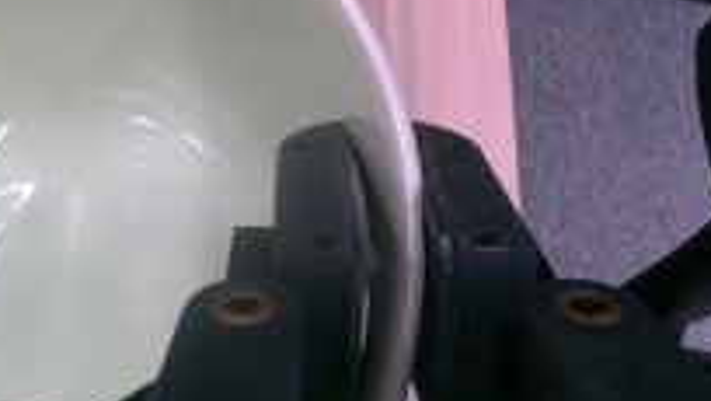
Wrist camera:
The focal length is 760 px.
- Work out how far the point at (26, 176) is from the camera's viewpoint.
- 16 cm
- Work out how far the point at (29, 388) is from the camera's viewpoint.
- 16 cm
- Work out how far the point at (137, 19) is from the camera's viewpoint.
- 15 cm
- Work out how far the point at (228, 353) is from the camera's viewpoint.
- 7 cm
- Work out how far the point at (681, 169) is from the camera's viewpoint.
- 110 cm
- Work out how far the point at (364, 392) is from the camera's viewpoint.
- 8 cm
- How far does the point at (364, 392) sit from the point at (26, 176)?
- 11 cm
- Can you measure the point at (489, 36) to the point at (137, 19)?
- 15 cm
